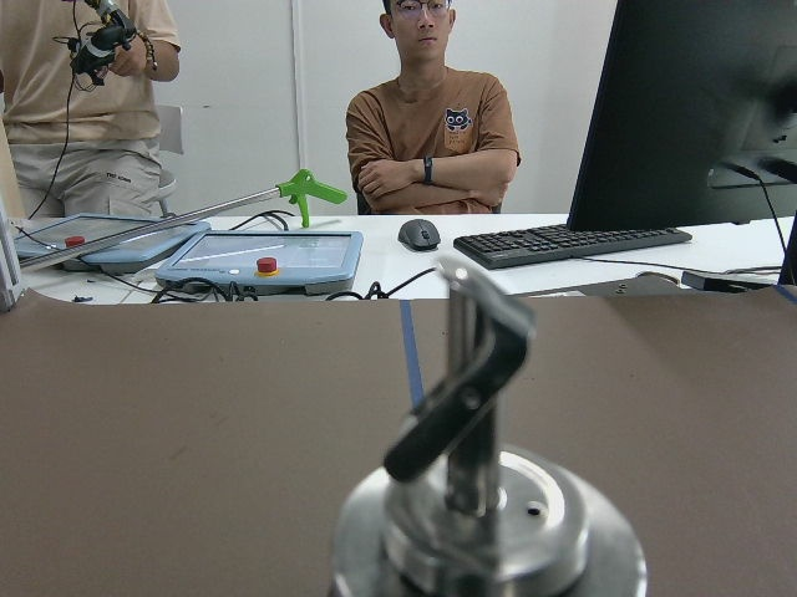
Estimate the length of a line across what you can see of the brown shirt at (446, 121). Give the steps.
Real span: about 42.5 cm
Edge pixels: (348, 141), (510, 109)
Span in pixels = sqrt((510 - 348)^2 + (141 - 109)^2) = 165 px
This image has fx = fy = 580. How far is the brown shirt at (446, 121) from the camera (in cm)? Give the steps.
Distance = focal length * real span / span in pixels = 580 * 42.5 / 165 = 149.4 cm
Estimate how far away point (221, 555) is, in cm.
29.4
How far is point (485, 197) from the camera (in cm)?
150.2
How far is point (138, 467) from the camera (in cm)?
35.5
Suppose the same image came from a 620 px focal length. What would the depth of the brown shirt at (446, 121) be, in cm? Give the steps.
Distance = focal length * real span / span in pixels = 620 * 42.5 / 165 = 159.7 cm
